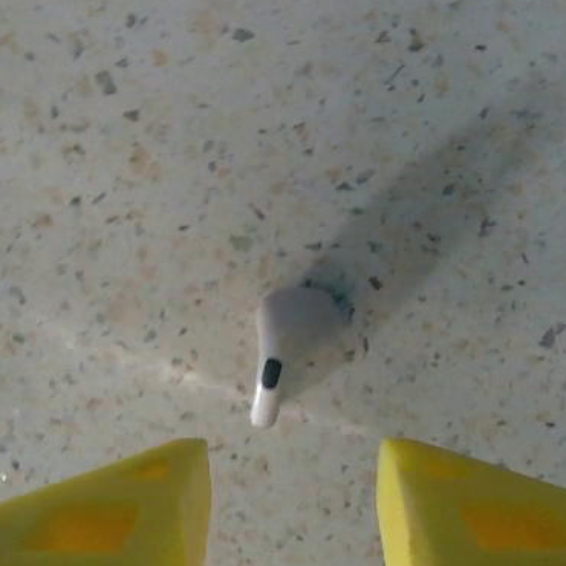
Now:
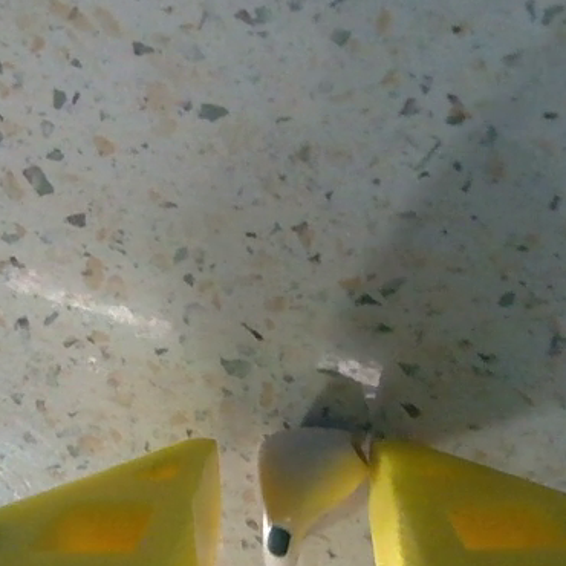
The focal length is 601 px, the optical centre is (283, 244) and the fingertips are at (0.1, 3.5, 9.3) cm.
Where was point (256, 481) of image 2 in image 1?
[248, 346]
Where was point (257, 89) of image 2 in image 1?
[276, 19]
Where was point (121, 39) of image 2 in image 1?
out of view
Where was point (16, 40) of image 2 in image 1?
out of view
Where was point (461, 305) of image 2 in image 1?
[415, 193]
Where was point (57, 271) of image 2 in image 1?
[110, 157]
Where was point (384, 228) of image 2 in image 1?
[361, 129]
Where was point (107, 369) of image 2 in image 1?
[138, 243]
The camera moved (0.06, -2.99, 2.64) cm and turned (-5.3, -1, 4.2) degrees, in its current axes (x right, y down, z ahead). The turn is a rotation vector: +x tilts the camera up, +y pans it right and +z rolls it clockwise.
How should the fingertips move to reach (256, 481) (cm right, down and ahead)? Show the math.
Same point in image 1: (248, 346)
Lens distortion: small
With the camera's turn undone = (248, 346) rotated by (5.3, 1, -4.2) degrees = (264, 291)
Parallax in y = 291 - 481 = -190 px
Pixels from centre = 291 - 244 = 47 px
Depth = (focal length · move down - pixels from centre · move ahead) / parallax = (601 · (-2.99) - 47 · 2.64) / (-190) = (-1796.99 - 124.08) / (-190) = -1921.07 / (-190) = 10.1 cm
Right of the camera = (x - centre x) · depth / focal length = (256 - 283) · 10.1 / 601 = -0.5 cm
Down from the camera = (y - centre y) · depth / focal length = (481 - 244) · 10.1 / 601 = 4.0 cm
Offset = (right, down, depth) - fingertips = (-0.5, 4.0, 10.1) - (0.1, 3.5, 9.3) = (-0.6, 0.5, 0.8) cm
Is that point where the fingertips would close? yes
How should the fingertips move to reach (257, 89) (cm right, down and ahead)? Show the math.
Same point in image 1: (276, 19)
Lens distortion: small
With the camera's turn undone = (276, 19) rotated by (5.3, 1, -4.2) degrees = (267, -46)
Parallax in y = -46 - 89 = -135 px
Pixels from centre = -46 - 244 = -290 px
Depth = (focal length · move down - pixels from centre · move ahead) / parallax = (601 · (-2.99) - (-290) · 2.64) / (-135) = (-1796.99 - (-765.6)) / (-135) = -1031.39 / (-135) = 7.6 cm
Right of the camera = (x - centre x) · depth / focal length = (257 - 283) · 7.6 / 601 = -0.3 cm
Down from the camera = (y - centre y) · depth / focal length = (89 - 244) · 7.6 / 601 = -2.0 cm
Offset = (right, down, depth) - fingertips = (-0.3, -2.0, 7.6) - (0.1, 3.5, 9.3) = (-0.4, -5.5, -1.7) cm
Is that point where the fingertips would close? no
